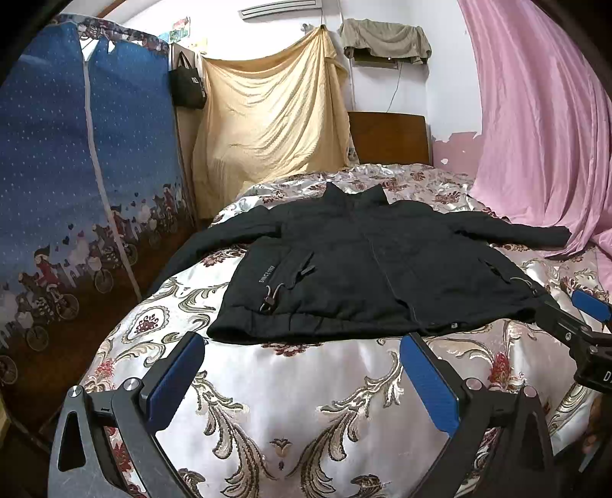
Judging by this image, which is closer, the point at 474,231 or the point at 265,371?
the point at 265,371

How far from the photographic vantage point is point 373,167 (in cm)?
160.7

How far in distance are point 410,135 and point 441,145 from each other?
11.59 inches

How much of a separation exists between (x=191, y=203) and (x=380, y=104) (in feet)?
5.767

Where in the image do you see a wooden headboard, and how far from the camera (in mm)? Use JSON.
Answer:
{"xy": [386, 138], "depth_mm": 1704}

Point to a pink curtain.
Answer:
(536,134)

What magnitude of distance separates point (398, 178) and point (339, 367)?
4.205ft

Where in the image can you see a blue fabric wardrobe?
[77,172]

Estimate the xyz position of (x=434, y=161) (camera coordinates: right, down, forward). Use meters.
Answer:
(1.204, -0.959, 1.750)

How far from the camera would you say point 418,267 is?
1.207 ft

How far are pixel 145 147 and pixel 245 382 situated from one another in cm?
118.0

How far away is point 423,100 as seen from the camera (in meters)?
1.538

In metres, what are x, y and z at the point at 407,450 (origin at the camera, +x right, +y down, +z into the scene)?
(0.069, 0.121, 0.109)

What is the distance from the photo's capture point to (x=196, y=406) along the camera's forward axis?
0.141 meters

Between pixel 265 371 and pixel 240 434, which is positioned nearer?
pixel 240 434

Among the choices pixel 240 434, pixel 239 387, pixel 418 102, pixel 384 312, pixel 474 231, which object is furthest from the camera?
pixel 418 102

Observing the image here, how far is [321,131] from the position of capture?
4.881 ft

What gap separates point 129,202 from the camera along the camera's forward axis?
77.2 centimetres

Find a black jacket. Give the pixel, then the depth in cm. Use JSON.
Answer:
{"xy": [363, 264], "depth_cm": 38.7}

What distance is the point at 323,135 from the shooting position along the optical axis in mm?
1525

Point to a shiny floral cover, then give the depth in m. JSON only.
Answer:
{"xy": [306, 402], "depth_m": 0.149}

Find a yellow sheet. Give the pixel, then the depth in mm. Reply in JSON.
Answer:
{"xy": [268, 123], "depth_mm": 1435}

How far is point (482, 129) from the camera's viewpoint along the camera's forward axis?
95.9cm
